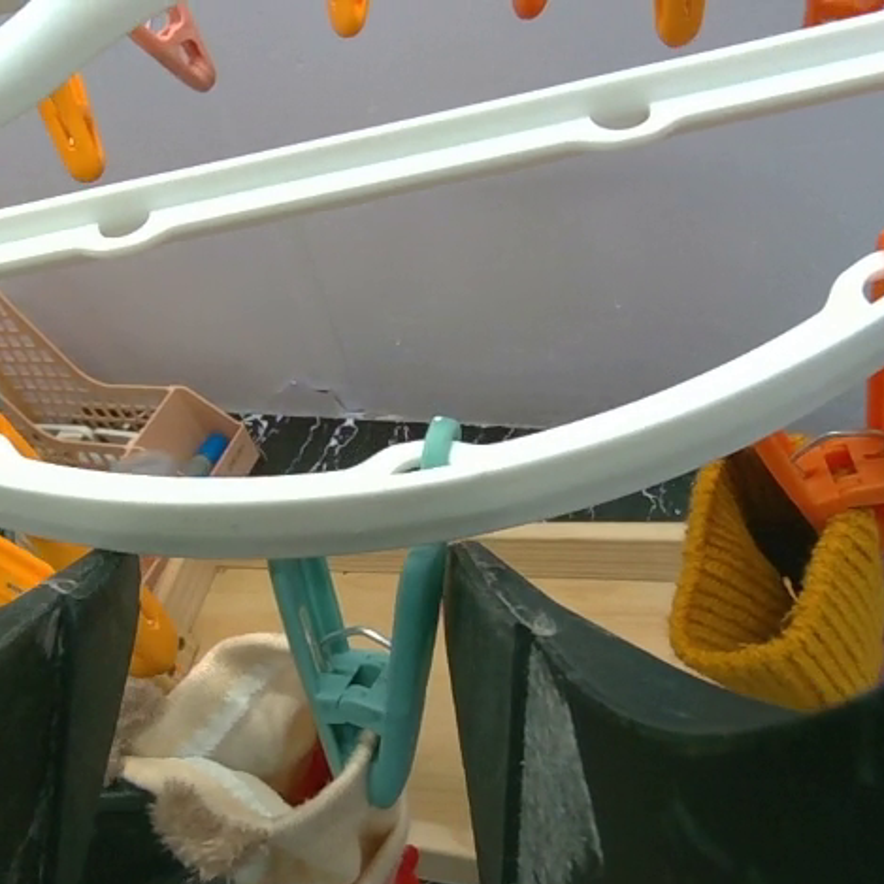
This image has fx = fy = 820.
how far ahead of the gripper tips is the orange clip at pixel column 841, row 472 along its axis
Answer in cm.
1.9

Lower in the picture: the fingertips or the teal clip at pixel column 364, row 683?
the teal clip at pixel column 364, row 683

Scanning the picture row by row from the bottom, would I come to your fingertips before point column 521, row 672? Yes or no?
no

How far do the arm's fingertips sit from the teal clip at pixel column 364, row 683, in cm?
3.0

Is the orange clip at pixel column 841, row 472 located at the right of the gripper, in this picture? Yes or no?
yes

